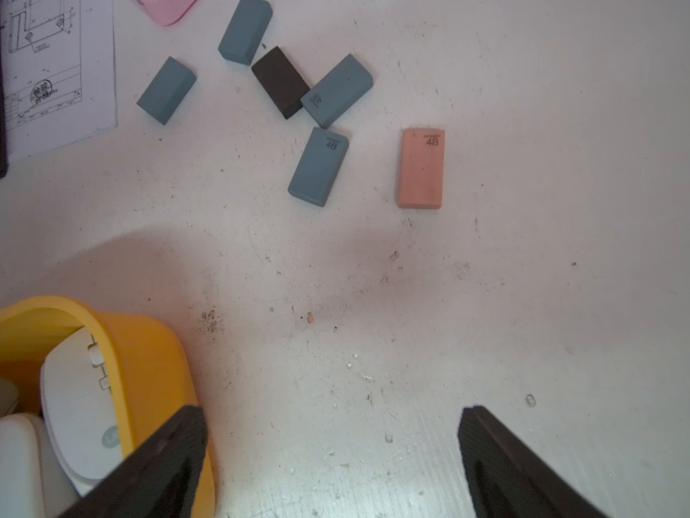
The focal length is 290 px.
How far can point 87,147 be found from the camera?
0.783 feet

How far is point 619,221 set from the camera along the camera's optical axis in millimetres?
165

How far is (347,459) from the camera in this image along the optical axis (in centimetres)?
16.7

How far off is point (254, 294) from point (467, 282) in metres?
0.13

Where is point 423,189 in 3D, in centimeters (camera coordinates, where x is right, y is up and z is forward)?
(4.7, 3.9, 17.6)

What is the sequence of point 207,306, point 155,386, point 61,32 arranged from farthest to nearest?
point 61,32
point 207,306
point 155,386

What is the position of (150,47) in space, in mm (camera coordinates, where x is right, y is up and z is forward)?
(-167, 169, 245)

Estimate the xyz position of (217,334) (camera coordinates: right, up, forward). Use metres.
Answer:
(-0.085, -0.047, 0.191)

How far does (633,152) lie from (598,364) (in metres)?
0.12

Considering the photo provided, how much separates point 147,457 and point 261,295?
120 millimetres

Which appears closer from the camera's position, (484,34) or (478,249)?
(478,249)

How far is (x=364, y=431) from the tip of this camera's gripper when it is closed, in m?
0.09

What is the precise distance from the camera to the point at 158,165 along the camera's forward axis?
0.22 m

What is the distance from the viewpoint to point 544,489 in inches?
2.63

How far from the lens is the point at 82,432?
14.3 centimetres

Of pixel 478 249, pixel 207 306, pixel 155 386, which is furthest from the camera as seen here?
pixel 207 306

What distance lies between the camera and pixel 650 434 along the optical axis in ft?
0.48

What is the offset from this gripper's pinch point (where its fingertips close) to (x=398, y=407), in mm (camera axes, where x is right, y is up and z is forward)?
(32, -29, 72)

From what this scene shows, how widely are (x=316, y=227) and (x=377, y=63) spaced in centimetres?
11.8

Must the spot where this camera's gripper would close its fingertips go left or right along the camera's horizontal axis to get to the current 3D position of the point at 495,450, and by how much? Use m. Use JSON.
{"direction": "right", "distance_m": 0.042}

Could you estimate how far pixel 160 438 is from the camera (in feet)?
0.26

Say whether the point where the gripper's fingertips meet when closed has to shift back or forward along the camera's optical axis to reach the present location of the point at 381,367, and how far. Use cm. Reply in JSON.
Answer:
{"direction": "forward", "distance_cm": 7.7}

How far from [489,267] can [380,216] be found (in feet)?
0.23

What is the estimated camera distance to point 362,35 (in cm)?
21.1

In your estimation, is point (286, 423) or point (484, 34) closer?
point (286, 423)

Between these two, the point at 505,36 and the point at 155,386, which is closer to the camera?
the point at 155,386

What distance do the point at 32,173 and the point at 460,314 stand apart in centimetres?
35.8
